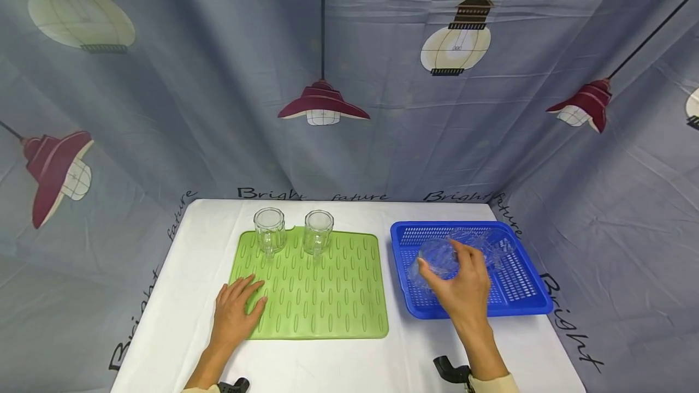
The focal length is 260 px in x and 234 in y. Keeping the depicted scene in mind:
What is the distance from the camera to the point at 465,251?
1.571 feet

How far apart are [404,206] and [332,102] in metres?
0.508

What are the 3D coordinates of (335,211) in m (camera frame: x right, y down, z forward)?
(-0.019, 0.054, 0.864)

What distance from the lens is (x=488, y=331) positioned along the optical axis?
42.8 centimetres

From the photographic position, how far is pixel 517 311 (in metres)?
0.653

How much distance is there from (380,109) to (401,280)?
1.417 feet

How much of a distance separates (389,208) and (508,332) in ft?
1.588

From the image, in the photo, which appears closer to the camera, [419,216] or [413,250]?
[413,250]

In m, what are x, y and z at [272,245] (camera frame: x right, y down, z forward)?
(-0.188, 0.151, 0.710)

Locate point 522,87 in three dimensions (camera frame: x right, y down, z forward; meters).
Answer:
(0.378, -0.252, 0.540)

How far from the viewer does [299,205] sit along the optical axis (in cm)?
85.2

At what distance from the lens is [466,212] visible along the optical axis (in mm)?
883

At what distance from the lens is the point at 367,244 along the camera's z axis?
0.766 m

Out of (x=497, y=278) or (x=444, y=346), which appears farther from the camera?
(x=497, y=278)

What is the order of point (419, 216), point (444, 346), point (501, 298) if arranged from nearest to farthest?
point (444, 346) → point (501, 298) → point (419, 216)

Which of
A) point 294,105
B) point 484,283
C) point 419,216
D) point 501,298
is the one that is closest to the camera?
point 484,283

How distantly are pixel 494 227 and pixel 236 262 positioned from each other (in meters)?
0.708

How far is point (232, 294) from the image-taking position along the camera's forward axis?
0.607m

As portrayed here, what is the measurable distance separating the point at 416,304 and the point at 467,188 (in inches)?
18.16

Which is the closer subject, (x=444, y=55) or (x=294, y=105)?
(x=444, y=55)

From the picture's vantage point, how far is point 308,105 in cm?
55.0

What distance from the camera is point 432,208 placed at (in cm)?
90.5

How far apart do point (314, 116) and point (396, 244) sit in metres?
0.402
